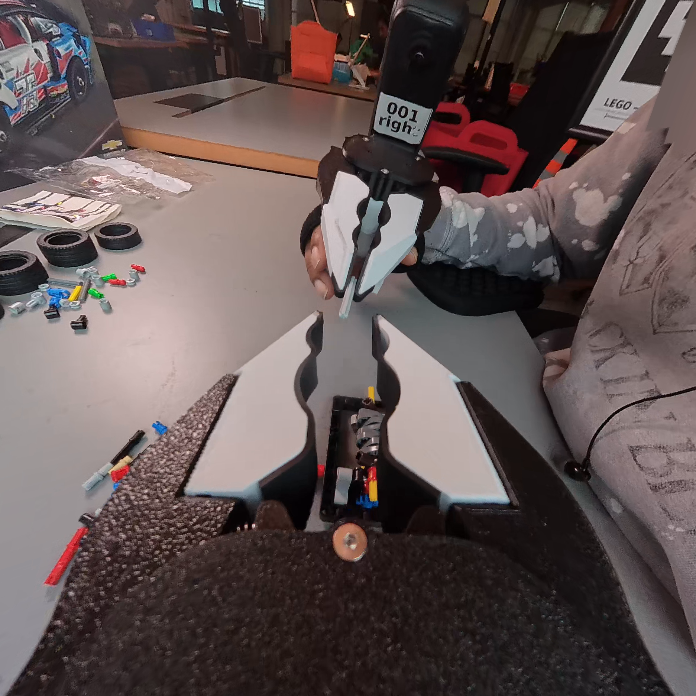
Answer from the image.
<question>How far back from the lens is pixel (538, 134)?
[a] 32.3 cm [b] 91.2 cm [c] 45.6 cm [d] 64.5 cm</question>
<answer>b</answer>
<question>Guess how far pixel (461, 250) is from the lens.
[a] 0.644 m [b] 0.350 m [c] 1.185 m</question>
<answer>b</answer>
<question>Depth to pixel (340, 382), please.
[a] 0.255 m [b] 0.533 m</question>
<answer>a</answer>
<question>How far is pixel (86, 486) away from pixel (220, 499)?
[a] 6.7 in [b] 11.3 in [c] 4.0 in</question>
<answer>a</answer>
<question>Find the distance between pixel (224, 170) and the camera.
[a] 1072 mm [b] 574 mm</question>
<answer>b</answer>
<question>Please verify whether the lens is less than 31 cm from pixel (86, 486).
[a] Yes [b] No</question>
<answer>a</answer>
